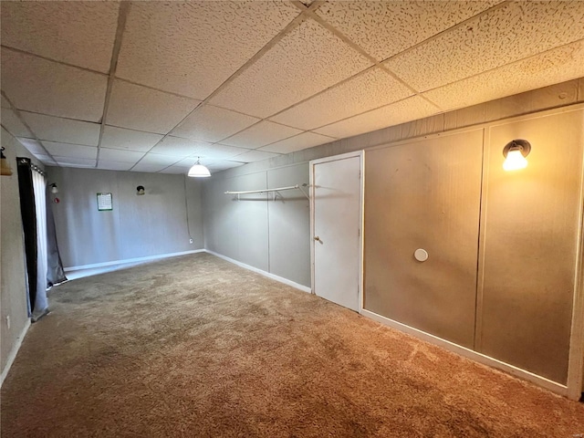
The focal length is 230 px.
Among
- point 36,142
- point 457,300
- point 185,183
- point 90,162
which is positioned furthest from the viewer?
point 185,183

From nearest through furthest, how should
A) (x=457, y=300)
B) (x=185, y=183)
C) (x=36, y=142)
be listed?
(x=457, y=300) → (x=36, y=142) → (x=185, y=183)

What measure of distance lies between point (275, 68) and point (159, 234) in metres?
6.41

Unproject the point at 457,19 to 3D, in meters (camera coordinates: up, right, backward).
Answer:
(0.94, 0.78, -1.06)

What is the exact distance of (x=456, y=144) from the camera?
84.7 inches

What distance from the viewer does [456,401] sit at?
65.9 inches

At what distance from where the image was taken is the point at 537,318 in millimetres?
1808

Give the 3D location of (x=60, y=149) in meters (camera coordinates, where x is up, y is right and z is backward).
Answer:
(1.04, -3.46, -3.37)

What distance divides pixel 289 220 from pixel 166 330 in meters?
2.39

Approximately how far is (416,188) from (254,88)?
190 centimetres

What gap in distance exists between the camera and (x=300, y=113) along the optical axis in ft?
7.15

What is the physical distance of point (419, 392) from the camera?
1762 millimetres

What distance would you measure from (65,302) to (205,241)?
3.86m

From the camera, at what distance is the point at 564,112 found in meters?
1.64

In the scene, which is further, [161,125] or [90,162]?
[90,162]

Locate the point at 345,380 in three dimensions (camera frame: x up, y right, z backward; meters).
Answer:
(-1.36, 0.45, -1.89)

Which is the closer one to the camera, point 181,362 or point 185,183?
point 181,362

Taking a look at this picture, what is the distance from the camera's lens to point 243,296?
368 centimetres

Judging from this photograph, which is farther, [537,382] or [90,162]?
[90,162]

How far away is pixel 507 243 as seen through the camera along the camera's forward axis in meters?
1.91

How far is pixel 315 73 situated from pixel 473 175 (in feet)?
5.60

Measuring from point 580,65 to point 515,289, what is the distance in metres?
1.64

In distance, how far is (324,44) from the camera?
122cm
